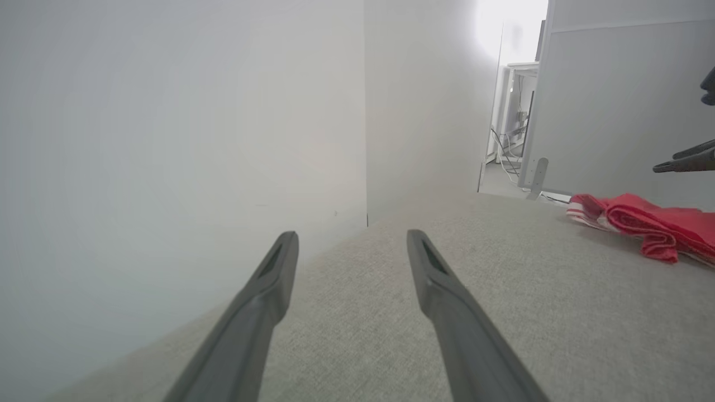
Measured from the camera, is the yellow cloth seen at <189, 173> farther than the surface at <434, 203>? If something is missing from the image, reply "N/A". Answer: N/A
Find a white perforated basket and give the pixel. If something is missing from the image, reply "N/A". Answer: N/A
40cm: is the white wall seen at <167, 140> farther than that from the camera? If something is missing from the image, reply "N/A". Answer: no
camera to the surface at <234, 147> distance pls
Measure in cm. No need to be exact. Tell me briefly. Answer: The surface at <234, 147> sits about 38cm away.
